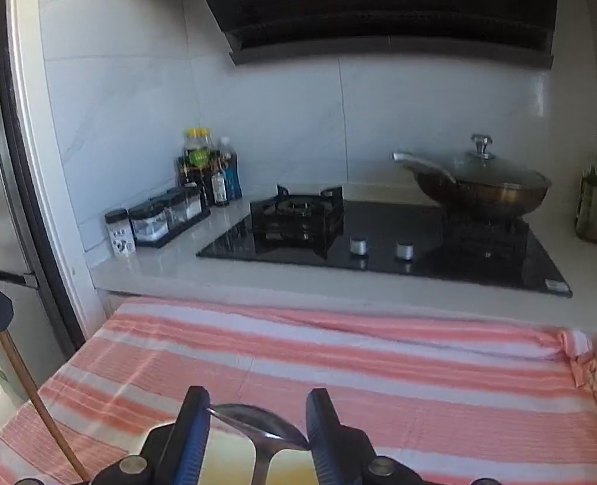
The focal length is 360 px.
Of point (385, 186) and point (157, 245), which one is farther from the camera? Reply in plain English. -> Point (385, 186) is the farther one.
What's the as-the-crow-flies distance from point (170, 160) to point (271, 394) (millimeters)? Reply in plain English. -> Estimated: 802 mm.
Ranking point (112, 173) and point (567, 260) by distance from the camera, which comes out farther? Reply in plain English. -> Point (112, 173) is further away.
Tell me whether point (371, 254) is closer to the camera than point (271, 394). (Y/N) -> N
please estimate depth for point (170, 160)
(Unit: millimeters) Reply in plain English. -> Point (170, 160) sits about 1015 mm away.
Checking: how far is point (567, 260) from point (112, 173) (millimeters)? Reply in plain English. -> Around 1078 mm.
